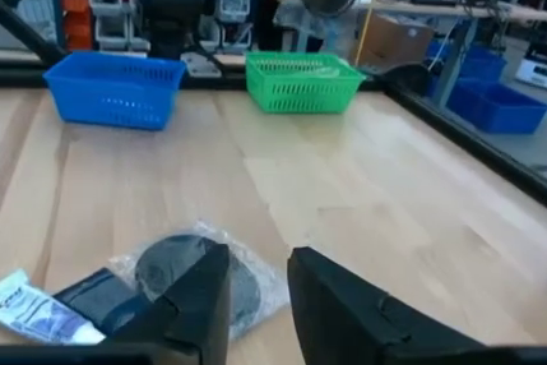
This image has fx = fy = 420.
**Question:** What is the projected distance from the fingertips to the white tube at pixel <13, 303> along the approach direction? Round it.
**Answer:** about 5 in

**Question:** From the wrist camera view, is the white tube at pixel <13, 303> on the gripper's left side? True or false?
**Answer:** true

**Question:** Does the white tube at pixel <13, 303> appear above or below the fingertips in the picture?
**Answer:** below

